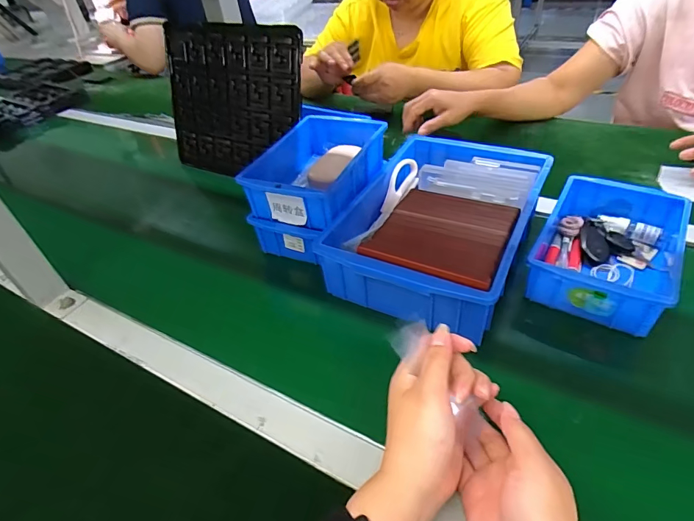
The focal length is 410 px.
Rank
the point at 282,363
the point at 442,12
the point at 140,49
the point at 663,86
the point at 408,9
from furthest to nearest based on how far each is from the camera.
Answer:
the point at 140,49 > the point at 408,9 > the point at 442,12 > the point at 663,86 > the point at 282,363

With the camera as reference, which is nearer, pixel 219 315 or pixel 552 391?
pixel 552 391

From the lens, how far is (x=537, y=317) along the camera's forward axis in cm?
46.4

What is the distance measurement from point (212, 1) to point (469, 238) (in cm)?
60.4

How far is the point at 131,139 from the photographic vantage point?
2.021 m

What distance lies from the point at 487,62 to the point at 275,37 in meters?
0.508

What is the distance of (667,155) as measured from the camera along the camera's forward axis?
26.96 inches

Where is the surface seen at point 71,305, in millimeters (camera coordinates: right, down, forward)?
(-352, 57, 526)

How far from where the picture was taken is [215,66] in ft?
2.427

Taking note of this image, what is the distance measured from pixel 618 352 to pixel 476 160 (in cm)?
30.4

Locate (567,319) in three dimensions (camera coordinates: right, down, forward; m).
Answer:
(0.243, 0.065, 0.453)

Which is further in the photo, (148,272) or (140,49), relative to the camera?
(140,49)

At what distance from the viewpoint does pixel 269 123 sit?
706 mm

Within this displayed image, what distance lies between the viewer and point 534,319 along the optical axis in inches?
18.27

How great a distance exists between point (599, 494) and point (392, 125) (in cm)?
72.2

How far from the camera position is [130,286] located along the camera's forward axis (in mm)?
570

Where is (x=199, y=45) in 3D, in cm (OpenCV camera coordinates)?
(-26.9, -39.1, 75.1)

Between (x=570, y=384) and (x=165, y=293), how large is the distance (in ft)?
1.678

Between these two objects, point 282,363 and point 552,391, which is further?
point 282,363

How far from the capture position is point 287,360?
2.259ft

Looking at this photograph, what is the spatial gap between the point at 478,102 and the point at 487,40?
274mm

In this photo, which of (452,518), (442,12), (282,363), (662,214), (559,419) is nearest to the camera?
(452,518)

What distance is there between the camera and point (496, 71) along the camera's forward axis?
86.6cm
